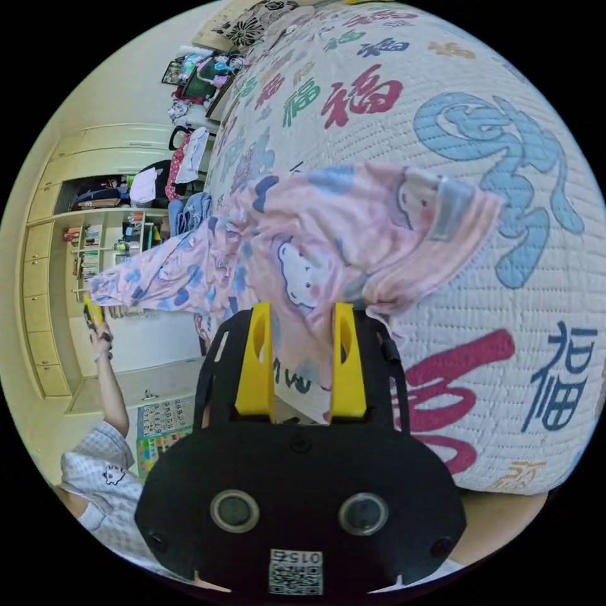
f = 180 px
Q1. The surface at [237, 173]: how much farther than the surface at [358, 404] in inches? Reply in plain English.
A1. That's about 12.5 inches.

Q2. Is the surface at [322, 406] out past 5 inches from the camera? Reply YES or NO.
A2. YES

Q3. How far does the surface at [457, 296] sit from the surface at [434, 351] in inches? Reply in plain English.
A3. roughly 2.0 inches

